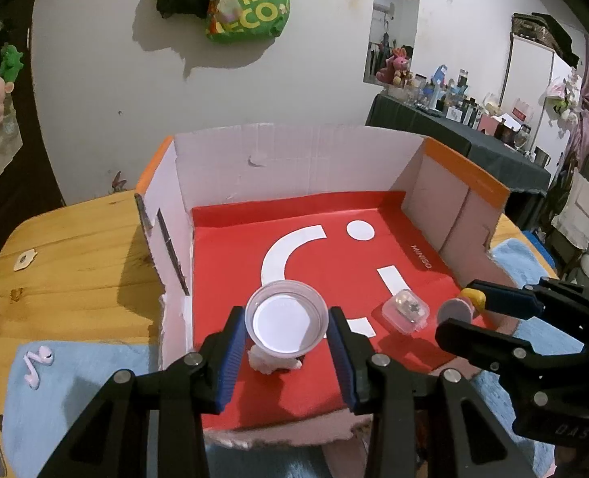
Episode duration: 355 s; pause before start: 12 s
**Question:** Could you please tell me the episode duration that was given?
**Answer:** The episode duration given is 355 s.

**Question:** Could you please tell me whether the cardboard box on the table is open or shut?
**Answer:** The cardboard box is open.

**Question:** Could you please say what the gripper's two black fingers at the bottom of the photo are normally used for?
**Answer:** They are normally used for grasping and holding objects.

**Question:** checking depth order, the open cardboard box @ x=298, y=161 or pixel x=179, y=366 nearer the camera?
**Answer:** pixel x=179, y=366

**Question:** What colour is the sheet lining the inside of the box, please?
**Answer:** The sheet lining the inside of the box is red.

